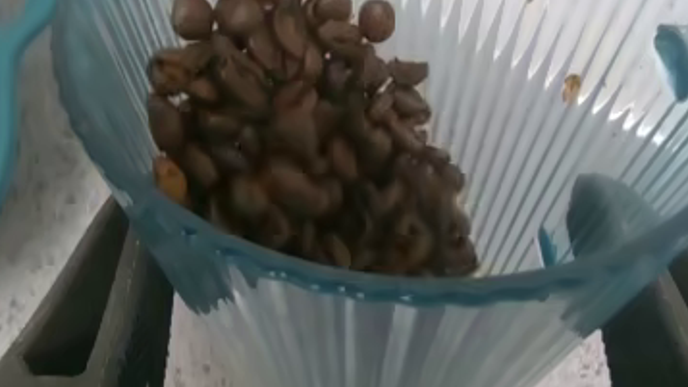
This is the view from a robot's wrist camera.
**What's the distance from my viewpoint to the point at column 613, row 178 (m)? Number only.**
0.115

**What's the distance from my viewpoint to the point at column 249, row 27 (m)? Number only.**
0.112

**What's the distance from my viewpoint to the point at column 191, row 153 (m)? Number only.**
0.108

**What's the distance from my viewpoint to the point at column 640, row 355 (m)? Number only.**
0.094

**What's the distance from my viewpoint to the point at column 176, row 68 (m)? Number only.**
0.106

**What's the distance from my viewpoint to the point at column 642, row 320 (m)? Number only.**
0.094

